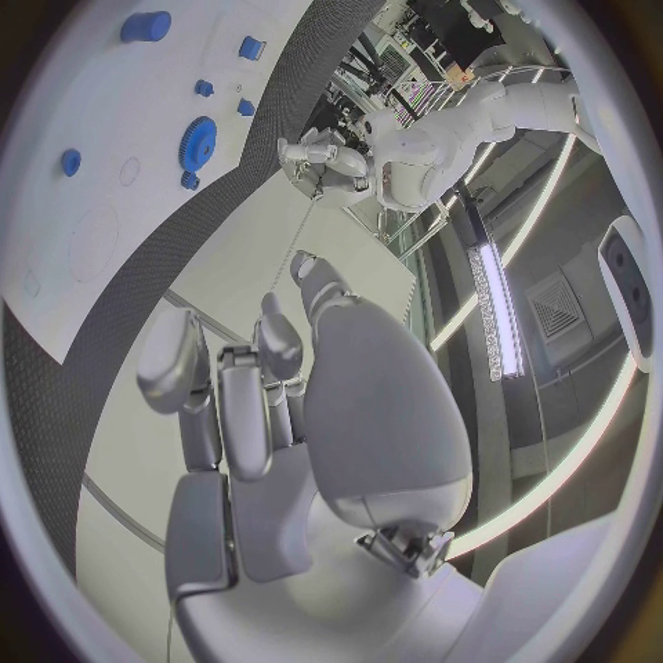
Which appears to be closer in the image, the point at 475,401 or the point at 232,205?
the point at 232,205

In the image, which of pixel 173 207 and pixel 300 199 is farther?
pixel 300 199

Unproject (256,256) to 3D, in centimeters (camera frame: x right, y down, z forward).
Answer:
(-44.1, -39.3, 112.5)

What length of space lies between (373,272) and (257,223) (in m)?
0.860

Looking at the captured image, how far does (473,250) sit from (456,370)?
223.2 centimetres

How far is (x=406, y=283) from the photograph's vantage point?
4.512 ft

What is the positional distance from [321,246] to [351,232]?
0.233 metres

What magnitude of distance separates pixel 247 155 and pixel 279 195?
97.7 centimetres

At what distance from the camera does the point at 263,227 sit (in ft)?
3.740

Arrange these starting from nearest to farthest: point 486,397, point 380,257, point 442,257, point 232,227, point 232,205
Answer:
1. point 232,205
2. point 232,227
3. point 380,257
4. point 486,397
5. point 442,257

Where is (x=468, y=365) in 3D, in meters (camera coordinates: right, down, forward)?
(1.953, 0.357, 2.098)

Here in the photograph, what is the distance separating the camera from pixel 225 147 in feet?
0.763

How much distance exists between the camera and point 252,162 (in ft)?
1.207

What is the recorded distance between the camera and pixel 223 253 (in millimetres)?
1001

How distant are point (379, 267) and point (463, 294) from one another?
6.058 feet

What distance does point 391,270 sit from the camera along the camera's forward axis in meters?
1.337

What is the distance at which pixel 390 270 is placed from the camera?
4.384 feet

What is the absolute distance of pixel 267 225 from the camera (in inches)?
45.46

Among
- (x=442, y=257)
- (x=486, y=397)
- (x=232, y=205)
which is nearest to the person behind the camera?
(x=232, y=205)

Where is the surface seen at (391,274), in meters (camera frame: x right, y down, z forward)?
(0.504, -0.353, 1.345)

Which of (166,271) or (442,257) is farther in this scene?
(442,257)

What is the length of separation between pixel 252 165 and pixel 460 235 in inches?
126.07

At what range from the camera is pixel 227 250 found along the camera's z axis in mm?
1017
